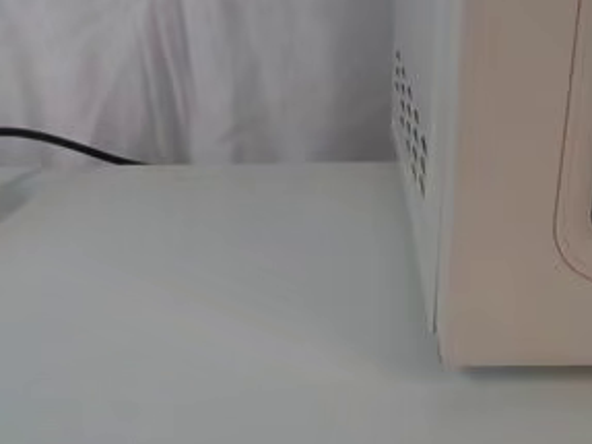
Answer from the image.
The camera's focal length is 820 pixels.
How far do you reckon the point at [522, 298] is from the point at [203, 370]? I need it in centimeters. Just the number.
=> 14.1
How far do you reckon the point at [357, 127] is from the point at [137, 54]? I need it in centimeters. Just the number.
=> 17.9
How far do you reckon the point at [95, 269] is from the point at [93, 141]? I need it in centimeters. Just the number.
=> 23.0
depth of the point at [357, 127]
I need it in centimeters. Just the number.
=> 64.5
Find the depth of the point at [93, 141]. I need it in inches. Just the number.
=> 25.9
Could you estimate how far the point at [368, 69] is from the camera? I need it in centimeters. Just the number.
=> 62.6
